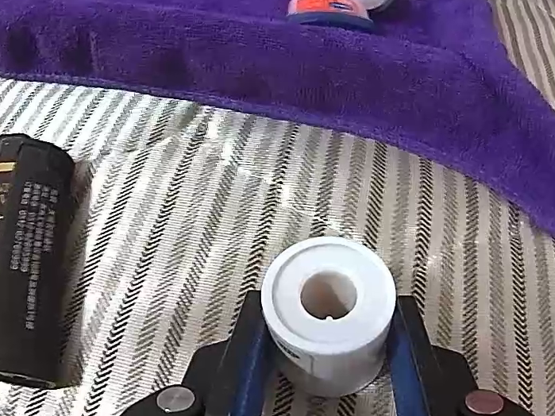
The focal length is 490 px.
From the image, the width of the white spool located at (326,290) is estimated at 26 millimeters.
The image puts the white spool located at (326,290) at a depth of 109 millimeters.
